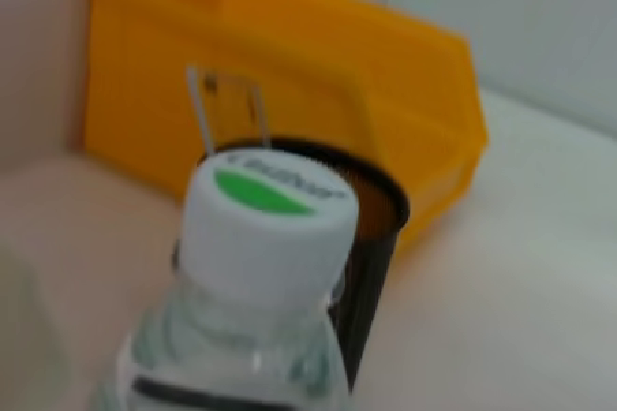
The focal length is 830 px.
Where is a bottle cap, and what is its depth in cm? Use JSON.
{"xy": [270, 216], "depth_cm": 14.6}
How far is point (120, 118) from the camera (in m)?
0.485
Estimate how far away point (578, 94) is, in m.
0.820
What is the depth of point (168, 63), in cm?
45.4
